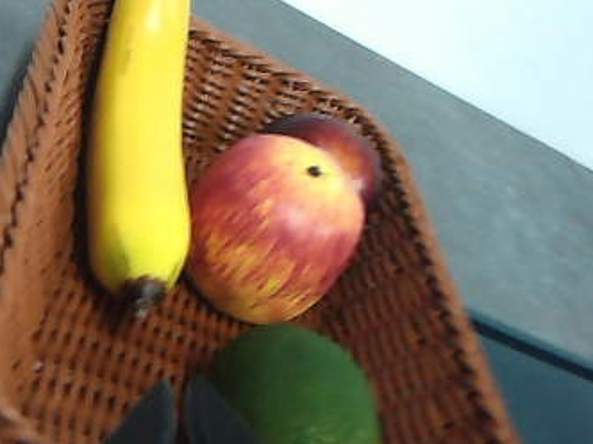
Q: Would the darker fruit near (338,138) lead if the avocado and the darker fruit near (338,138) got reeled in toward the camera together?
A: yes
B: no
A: B
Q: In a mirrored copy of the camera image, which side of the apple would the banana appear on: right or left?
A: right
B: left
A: A
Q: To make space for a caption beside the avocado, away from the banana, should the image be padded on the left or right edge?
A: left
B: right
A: B
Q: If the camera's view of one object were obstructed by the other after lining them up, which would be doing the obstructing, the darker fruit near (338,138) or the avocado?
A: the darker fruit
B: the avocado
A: B
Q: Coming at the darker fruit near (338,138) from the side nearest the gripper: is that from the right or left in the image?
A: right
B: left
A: B
